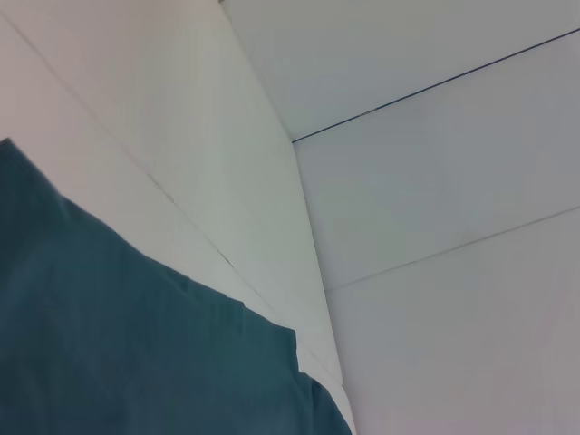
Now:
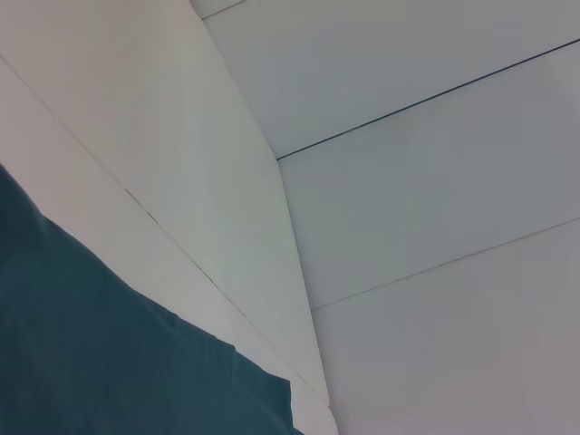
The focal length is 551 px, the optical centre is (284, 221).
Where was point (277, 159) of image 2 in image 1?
[292, 142]
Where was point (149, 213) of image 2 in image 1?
[168, 196]
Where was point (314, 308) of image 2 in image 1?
[327, 290]
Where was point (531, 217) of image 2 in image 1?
[546, 201]
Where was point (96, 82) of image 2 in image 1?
[117, 69]
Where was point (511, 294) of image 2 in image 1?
[524, 277]
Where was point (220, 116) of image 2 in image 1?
[236, 100]
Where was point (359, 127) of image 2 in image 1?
[374, 110]
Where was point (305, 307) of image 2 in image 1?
[319, 289]
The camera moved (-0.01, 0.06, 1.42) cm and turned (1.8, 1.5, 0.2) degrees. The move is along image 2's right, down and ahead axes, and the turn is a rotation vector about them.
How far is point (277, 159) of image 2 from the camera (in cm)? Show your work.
Same point in image 1: (292, 142)
Lens distortion: small
Corrected for the turn = (292, 142) rotated by (-1.8, -1.5, -0.2) degrees = (277, 160)
Parallax in y = 160 - 159 = 1 px, too small to triangulate
Estimated depth ~ 124.6 cm
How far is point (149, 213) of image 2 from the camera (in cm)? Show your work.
Same point in image 1: (168, 196)
Lens distortion: small
Corrected for the turn = (168, 196) rotated by (-1.8, -1.5, -0.2) degrees = (153, 214)
Parallax in x = 153 - 149 = 4 px, too small to triangulate
Estimated depth ~ 46.1 cm
